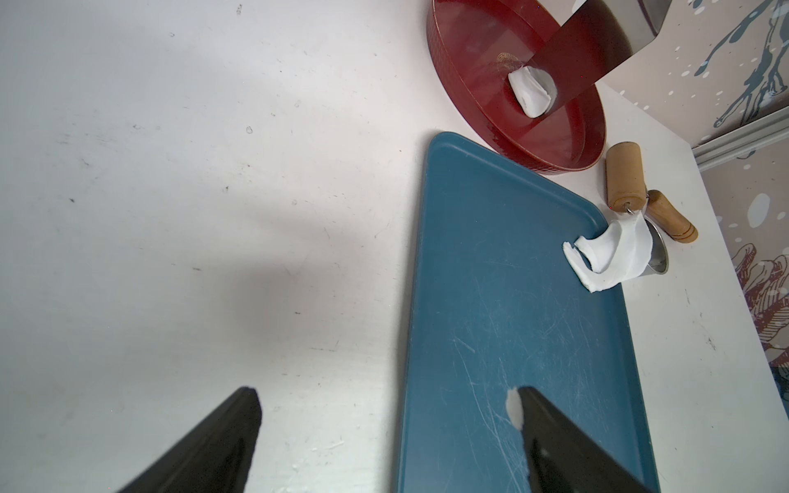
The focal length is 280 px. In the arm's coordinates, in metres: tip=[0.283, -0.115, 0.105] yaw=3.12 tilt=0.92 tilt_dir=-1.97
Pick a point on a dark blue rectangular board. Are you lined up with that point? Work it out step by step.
Dark blue rectangular board: pixel (511, 325)
Spot straight below the gripper: (325, 377)
Gap right in the picture ≈ 0.158 m
Gap up in the picture ≈ 0.033 m
Picture right, in the arm's axes = (cos(yaw), sin(yaw)) = (cos(3.12), sin(3.12)) = (-1.000, 0.022)
Picture up, in the arm's axes = (-sin(yaw), cos(yaw)) = (-0.022, -1.000)
Move = gap right × picture right + gap up × picture up = 0.158 × (-1.000, 0.022) + 0.033 × (-0.022, -1.000) = (-0.159, -0.030) m
Goal = tip + move = (0.283, -0.115) + (-0.159, -0.030) = (0.124, -0.145) m
Distance to move = √((-0.159)² + (-0.030)²) = 0.162 m
Lined up (within 0.02 m)? 0.162 ≥ 0.02, so no
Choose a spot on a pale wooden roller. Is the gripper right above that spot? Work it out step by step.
Pale wooden roller: pixel (626, 185)
Spot straight below the gripper: (325, 377)
Gap right in the picture ≈ 0.377 m
Gap up in the picture ≈ 0.207 m
Picture right, in the arm's axes = (cos(yaw), sin(yaw)) = (cos(3.12), sin(3.12)) = (-1.000, 0.022)
Picture up, in the arm's axes = (-sin(yaw), cos(yaw)) = (-0.022, -1.000)
Move = gap right × picture right + gap up × picture up = 0.377 × (-1.000, 0.022) + 0.207 × (-0.022, -1.000) = (-0.382, -0.199) m
Goal = tip + move = (0.283, -0.115) + (-0.382, -0.199) = (-0.099, -0.314) m
Distance to move = √((-0.382)² + (-0.199)²) = 0.431 m
Lined up (within 0.02 m)? 0.431 ≥ 0.02, so no
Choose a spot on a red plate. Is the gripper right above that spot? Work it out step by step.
Red plate: pixel (486, 36)
Spot straight below the gripper: (325, 377)
Gap right in the picture ≈ 0.190 m
Gap up in the picture ≈ 0.395 m
Picture right, in the arm's axes = (cos(yaw), sin(yaw)) = (cos(3.12), sin(3.12)) = (-1.000, 0.022)
Picture up, in the arm's axes = (-sin(yaw), cos(yaw)) = (-0.022, -1.000)
Move = gap right × picture right + gap up × picture up = 0.190 × (-1.000, 0.022) + 0.395 × (-0.022, -1.000) = (-0.199, -0.391) m
Goal = tip + move = (0.283, -0.115) + (-0.199, -0.391) = (0.084, -0.506) m
Distance to move = √((-0.199)² + (-0.391)²) = 0.439 m
Lined up (within 0.02 m)? 0.439 ≥ 0.02, so no
